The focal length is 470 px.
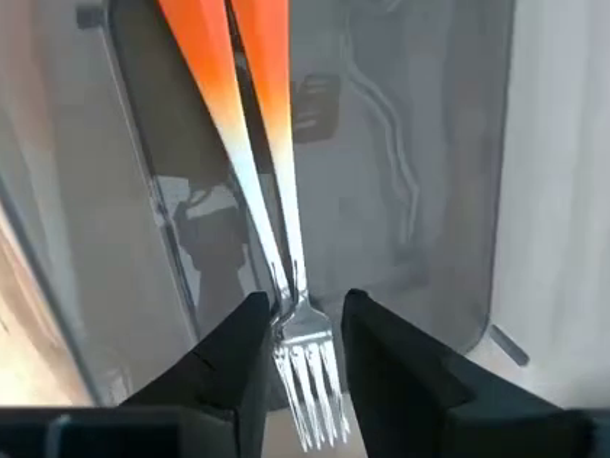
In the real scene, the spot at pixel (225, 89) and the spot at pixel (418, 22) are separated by 7 cm, point to point.
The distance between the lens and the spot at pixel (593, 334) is 24 cm.
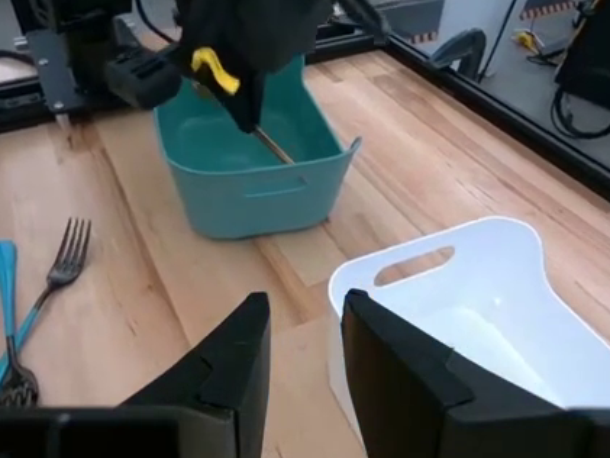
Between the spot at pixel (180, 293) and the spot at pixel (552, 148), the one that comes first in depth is the spot at pixel (180, 293).
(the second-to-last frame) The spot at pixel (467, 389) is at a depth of 7 cm.
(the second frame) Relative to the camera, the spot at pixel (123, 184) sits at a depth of 41 cm.
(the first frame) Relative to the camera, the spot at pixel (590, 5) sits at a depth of 16 cm.
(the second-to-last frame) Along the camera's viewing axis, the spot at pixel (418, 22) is 15 cm out.
